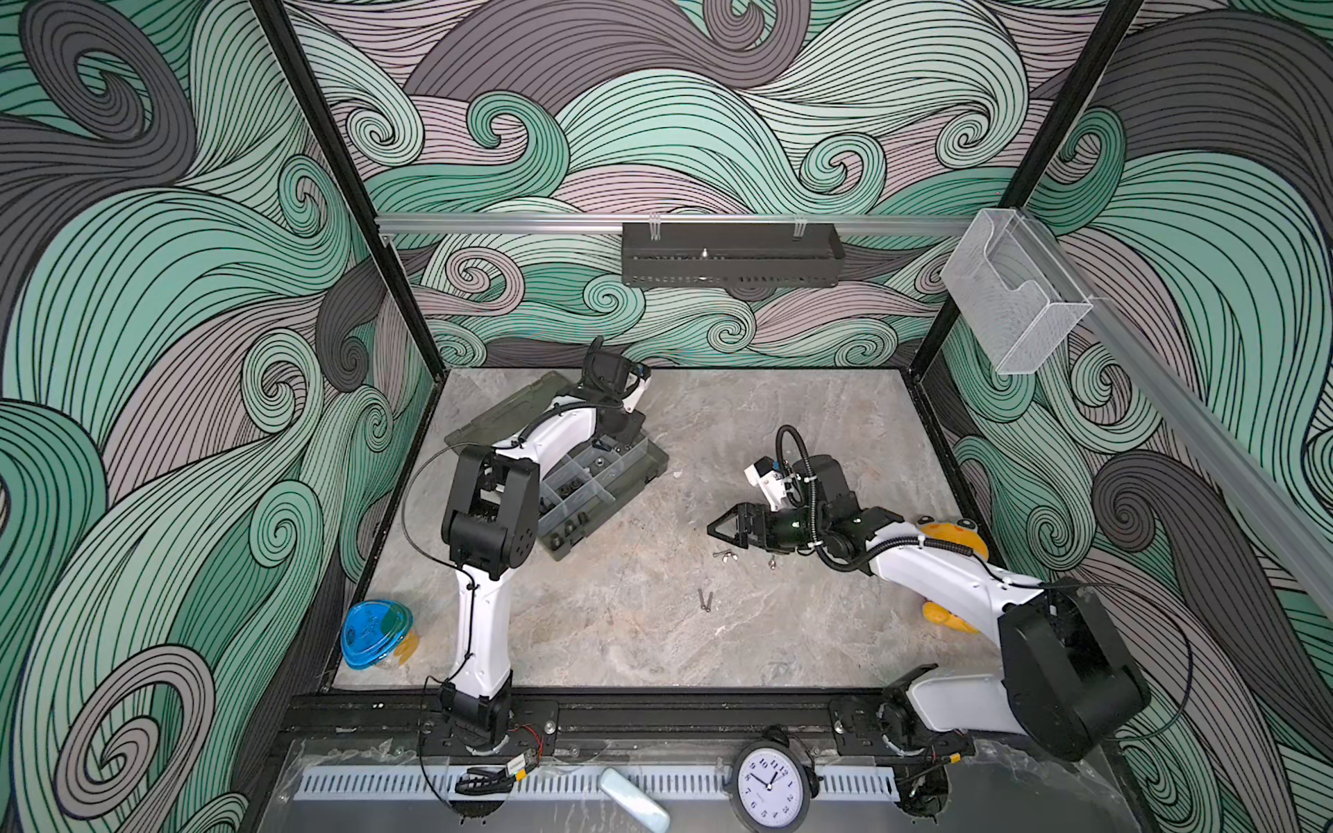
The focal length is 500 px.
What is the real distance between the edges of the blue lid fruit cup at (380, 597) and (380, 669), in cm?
10.0
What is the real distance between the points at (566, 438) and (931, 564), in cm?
45.3
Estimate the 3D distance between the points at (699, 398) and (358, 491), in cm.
72.9
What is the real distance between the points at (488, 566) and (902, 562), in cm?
46.8
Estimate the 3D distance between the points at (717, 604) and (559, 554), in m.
0.294
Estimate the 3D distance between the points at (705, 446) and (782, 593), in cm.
34.2
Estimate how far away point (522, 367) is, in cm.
125.4
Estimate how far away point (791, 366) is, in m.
1.265
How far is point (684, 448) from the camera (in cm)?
108.6
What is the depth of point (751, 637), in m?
0.841
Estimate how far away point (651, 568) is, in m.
0.918
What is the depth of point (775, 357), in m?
1.256
